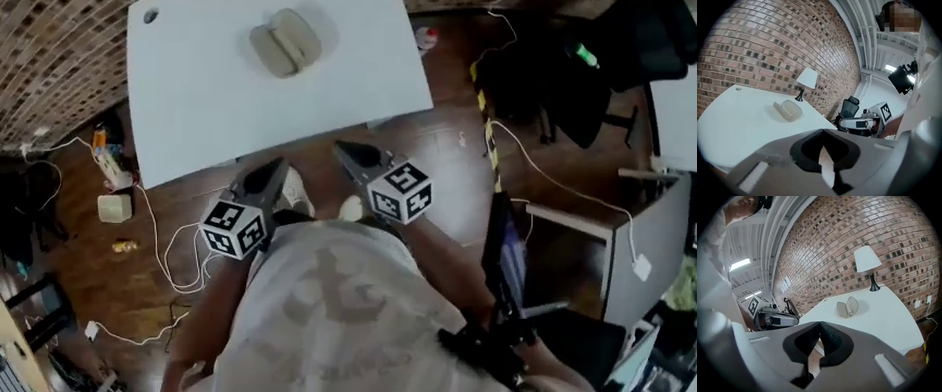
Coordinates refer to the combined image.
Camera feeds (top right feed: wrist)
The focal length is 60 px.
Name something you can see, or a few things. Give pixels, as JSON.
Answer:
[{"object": "case", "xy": [787, 109]}]

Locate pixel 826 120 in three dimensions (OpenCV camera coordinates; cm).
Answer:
(4.9, 19.4, 51.5)

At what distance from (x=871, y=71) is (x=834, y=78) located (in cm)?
194.4

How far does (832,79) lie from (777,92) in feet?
3.02

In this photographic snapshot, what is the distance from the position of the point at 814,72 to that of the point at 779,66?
0.36 m

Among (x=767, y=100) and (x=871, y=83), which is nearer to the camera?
(x=767, y=100)

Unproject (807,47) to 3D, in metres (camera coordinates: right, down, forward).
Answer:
(-0.149, -0.589, 0.522)

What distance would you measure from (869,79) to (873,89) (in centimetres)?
51.5

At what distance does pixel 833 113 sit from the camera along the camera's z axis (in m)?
1.88

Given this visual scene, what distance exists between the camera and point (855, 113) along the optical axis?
1.42 metres

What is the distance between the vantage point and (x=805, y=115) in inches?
17.37

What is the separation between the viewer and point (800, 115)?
34.3 cm

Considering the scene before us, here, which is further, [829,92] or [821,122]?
[829,92]

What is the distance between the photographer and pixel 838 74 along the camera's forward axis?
1111mm

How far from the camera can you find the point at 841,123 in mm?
166

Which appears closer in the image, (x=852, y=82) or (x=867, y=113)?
(x=867, y=113)

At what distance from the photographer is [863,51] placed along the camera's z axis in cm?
132.1

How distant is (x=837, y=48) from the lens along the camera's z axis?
0.78 m
